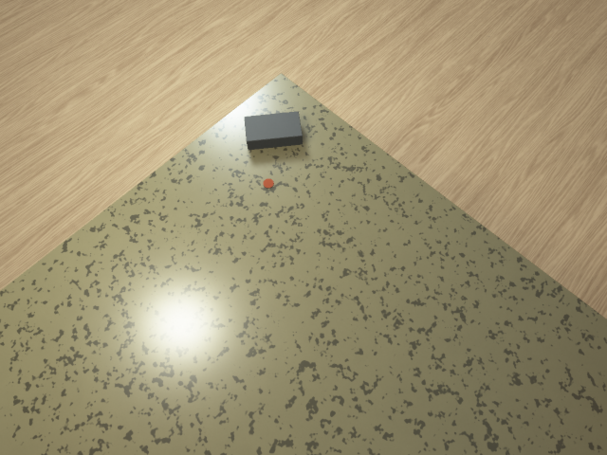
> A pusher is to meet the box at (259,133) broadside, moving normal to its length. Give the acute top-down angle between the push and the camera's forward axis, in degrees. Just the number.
8
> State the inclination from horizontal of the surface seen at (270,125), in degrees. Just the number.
0
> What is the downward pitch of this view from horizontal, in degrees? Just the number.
67
